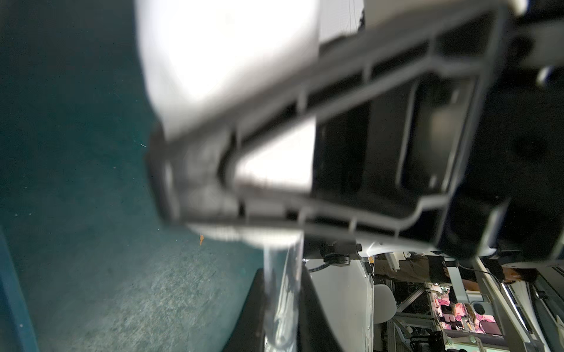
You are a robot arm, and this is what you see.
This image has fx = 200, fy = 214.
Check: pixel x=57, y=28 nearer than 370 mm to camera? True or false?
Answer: True
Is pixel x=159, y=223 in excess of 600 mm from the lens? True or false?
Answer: False
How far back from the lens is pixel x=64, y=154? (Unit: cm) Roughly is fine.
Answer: About 19 cm
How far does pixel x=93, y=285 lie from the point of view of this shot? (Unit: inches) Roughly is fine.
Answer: About 7 in
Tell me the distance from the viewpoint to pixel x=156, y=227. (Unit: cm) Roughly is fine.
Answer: About 24 cm
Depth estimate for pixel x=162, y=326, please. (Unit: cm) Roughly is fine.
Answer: About 22 cm
